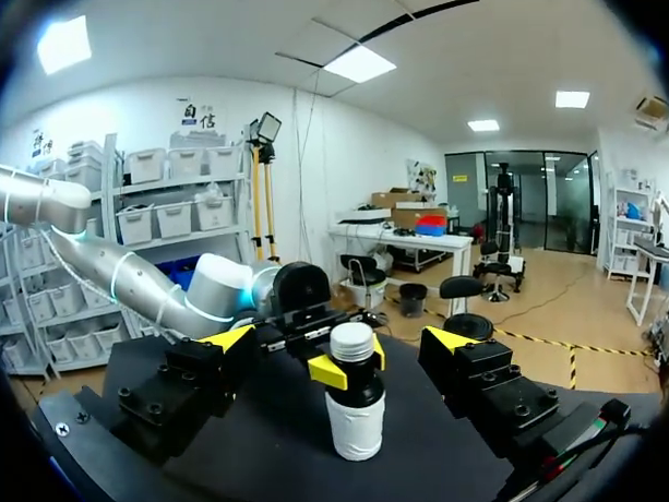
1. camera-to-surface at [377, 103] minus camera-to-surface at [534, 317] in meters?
1.41
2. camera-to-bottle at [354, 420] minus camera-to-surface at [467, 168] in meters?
-4.48
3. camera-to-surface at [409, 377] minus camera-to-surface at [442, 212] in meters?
-2.72
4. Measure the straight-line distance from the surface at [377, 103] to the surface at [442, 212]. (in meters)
1.93
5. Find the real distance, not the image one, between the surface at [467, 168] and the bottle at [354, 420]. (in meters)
5.93
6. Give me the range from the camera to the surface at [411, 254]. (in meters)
3.18
